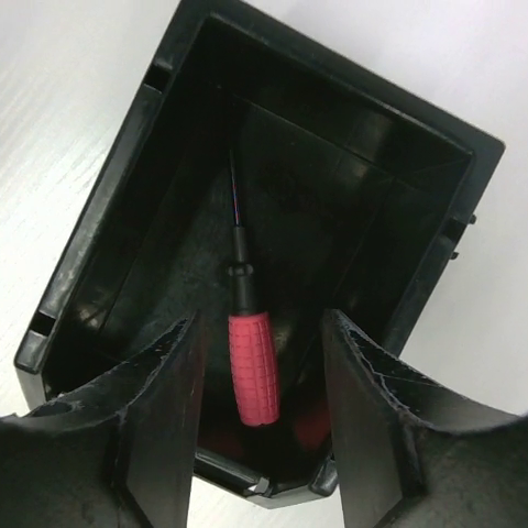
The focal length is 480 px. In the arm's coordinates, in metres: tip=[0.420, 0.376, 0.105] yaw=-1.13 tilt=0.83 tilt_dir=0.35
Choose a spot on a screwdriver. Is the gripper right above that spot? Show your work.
Screwdriver: at (253, 362)
Going straight down, the gripper lands at: (250, 292)
Offset right in the image ≈ 0.002 m
Offset up in the image ≈ -0.032 m
Image right, in the arm's axes = (cos(yaw), sin(yaw)) = (cos(-1.13), sin(-1.13)) = (0.427, -0.904)
Image up, in the arm's axes = (-sin(yaw), cos(yaw)) = (0.904, 0.427)
Move = offset right × image right + offset up × image up = 0.002 × (0.427, -0.904) + (-0.032) × (0.904, 0.427) = (-0.028, -0.015) m
Target = tip + move = (0.420, 0.376) + (-0.028, -0.015) = (0.392, 0.361) m
Distance to move = √((-0.028)² + (-0.015)²) = 0.032 m
Lined up (within 0.02 m)? 0.032 ≥ 0.02, so no
